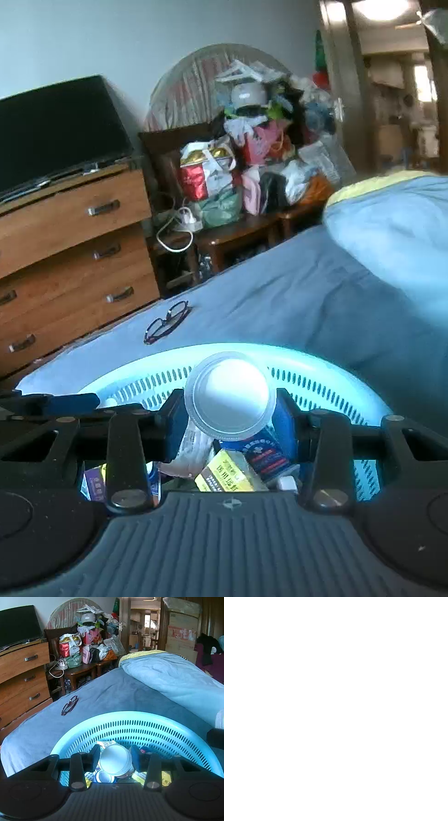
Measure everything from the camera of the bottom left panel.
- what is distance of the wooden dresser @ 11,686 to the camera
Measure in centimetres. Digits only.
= 80.2
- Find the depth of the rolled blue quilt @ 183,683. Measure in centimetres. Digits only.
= 62.5
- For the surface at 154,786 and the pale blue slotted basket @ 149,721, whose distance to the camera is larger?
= pale blue slotted basket @ 149,721
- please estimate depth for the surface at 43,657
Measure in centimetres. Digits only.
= 89.9
